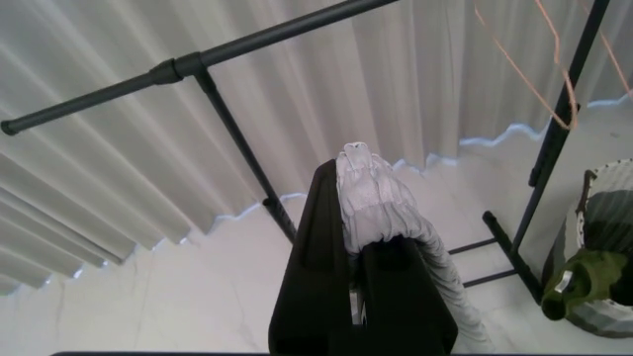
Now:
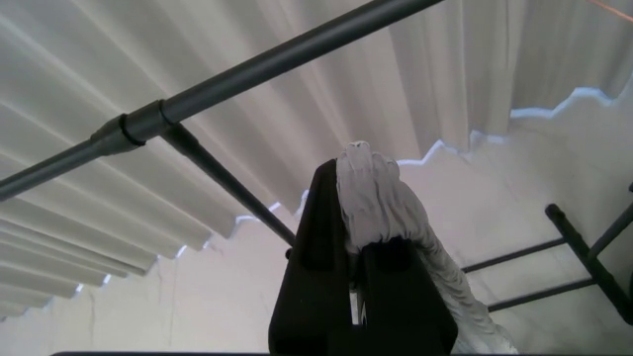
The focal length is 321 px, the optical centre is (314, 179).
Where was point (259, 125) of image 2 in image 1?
[248, 126]
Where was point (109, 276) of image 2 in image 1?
[85, 264]
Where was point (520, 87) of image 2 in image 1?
[465, 117]
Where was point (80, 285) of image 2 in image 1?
[51, 273]
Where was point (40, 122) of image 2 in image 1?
[62, 100]
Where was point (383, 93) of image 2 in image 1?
[353, 109]
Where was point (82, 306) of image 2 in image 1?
[51, 295]
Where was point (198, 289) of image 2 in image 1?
[173, 279]
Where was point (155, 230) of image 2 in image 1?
[140, 219]
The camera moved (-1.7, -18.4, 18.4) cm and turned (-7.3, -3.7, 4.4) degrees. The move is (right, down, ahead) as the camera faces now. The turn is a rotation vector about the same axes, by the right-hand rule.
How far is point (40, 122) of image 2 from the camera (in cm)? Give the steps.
Match in image 1: (62, 100)
Lens distortion: small
With the camera's turn undone = (62, 100) rotated by (7.3, 3.7, -4.4) degrees = (79, 79)
Shift in y = 79 − 122 = -43 px
Pixels from centre = 79 − 179 = -100 px
Depth = (focal length × move down − pixels from centre × move ahead) ÷ shift = (321 × (-18.4) − (-100) × 18.4) ÷ (-43) = (-5906.4 − (-1840)) ÷ (-43) = -4066.4 ÷ (-43) = 94.6 cm
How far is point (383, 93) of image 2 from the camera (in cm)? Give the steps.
Match in image 1: (353, 109)
Lens distortion: small
With the camera's turn undone = (353, 109) rotated by (7.3, 3.7, -4.4) degrees = (369, 60)
Shift in y = 60 − 93 = -33 px
Pixels from centre = 60 − 179 = -119 px
Depth = (focal length × move down − pixels from centre × move ahead) ÷ shift = (321 × (-18.4) − (-119) × 18.4) ÷ (-33) = (-5906.4 − (-2189.6)) ÷ (-33) = -3716.8 ÷ (-33) = 112.6 cm
